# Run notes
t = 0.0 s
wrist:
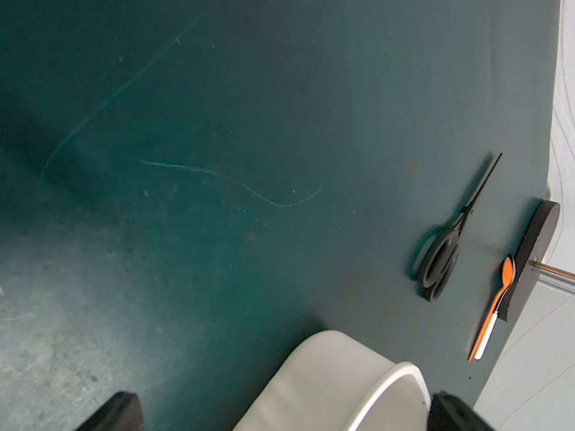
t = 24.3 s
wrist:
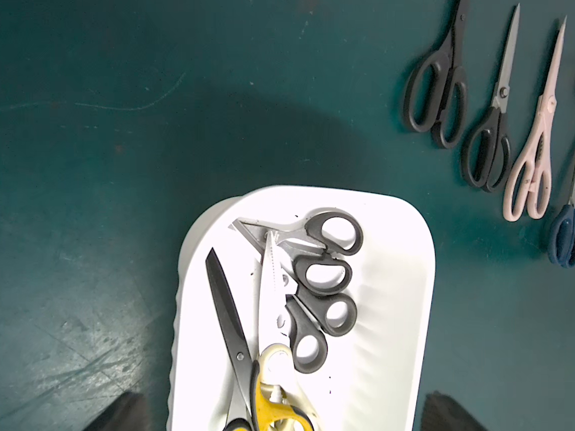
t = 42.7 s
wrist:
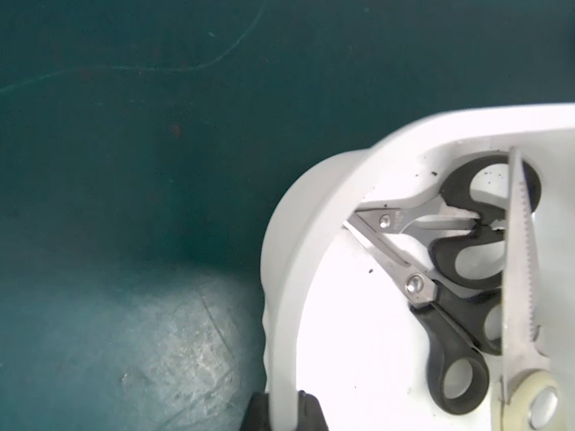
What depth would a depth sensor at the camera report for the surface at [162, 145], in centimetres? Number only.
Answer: 12
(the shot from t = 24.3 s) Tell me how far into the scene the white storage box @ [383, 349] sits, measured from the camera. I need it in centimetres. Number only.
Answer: 24
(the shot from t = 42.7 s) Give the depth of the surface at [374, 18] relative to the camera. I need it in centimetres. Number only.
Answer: 14
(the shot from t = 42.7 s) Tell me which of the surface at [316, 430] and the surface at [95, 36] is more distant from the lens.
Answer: surface at [95, 36]
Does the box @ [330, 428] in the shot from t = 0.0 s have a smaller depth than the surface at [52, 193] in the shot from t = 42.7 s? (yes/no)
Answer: No.
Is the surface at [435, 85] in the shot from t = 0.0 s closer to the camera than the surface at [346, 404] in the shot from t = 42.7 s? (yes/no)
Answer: No.
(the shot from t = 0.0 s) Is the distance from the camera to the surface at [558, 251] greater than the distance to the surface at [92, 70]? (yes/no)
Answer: Yes.
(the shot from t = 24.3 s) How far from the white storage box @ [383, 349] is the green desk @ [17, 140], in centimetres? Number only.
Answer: 25
